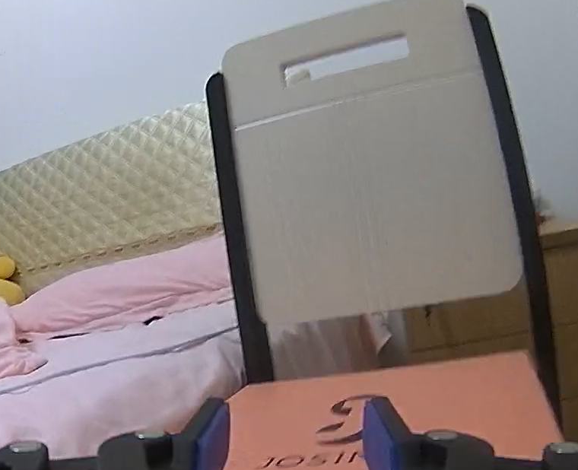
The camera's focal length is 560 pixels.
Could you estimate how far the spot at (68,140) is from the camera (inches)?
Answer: 64.2
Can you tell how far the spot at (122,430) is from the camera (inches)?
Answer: 17.4
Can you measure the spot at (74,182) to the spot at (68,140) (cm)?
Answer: 19.0
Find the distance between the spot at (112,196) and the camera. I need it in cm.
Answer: 148.4
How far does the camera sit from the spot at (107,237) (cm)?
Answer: 148.4
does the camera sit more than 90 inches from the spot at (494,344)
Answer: nope
